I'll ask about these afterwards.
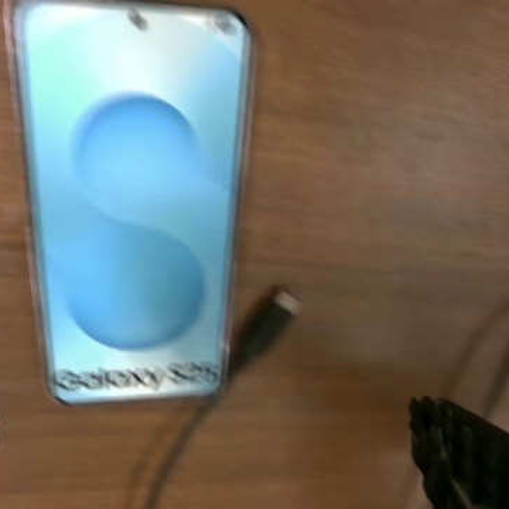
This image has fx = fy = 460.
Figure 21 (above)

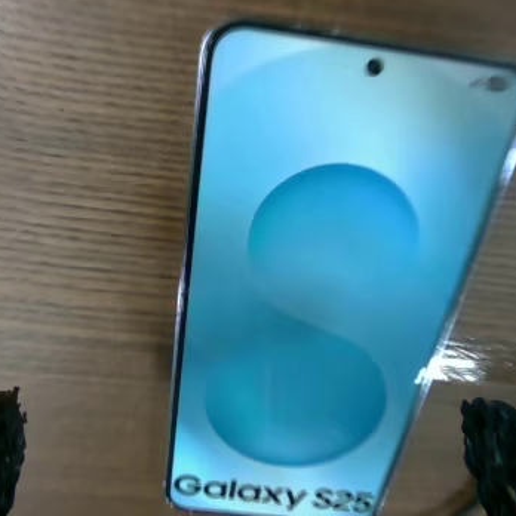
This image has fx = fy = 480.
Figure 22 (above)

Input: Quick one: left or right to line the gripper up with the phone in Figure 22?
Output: right
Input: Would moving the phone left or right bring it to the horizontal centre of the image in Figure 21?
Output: right
